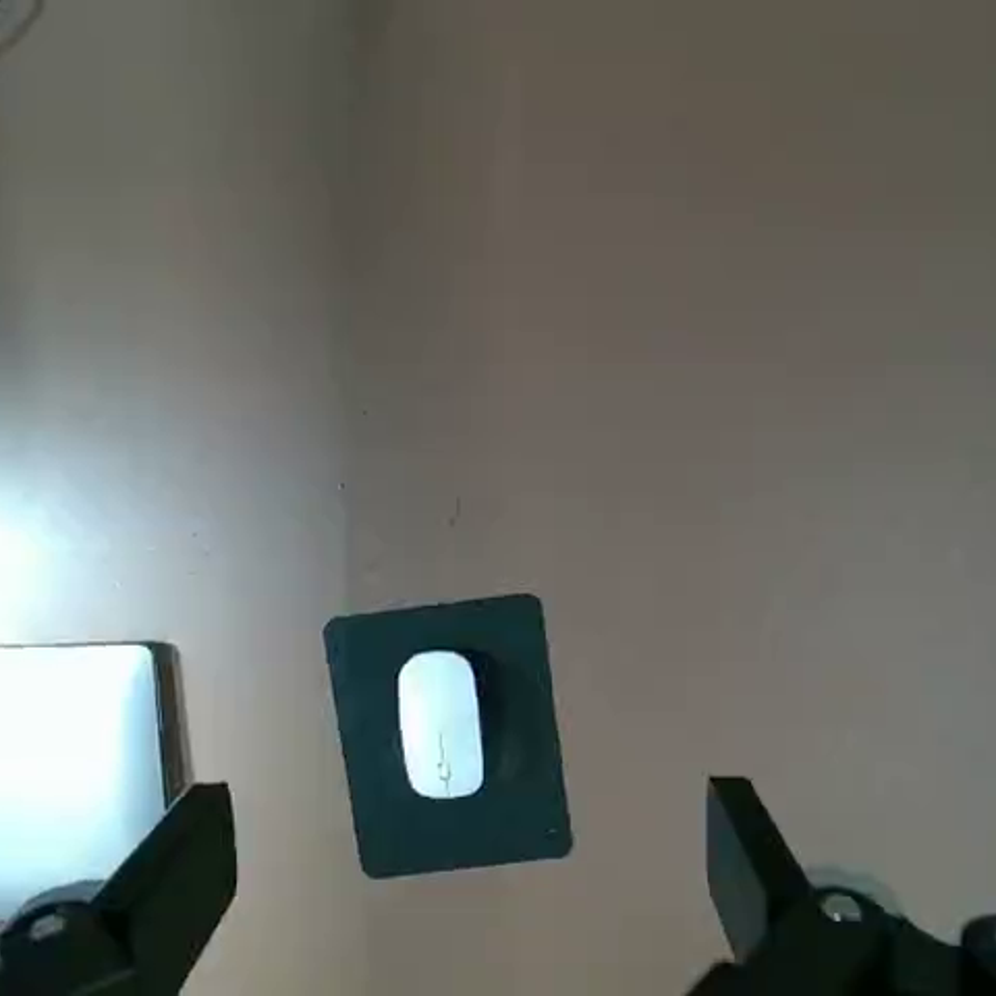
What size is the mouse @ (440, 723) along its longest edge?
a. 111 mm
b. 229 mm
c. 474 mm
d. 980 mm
a.

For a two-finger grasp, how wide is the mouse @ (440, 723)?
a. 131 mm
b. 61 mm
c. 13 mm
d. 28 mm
b.

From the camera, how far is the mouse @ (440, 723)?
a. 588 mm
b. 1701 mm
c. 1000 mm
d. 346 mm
a.

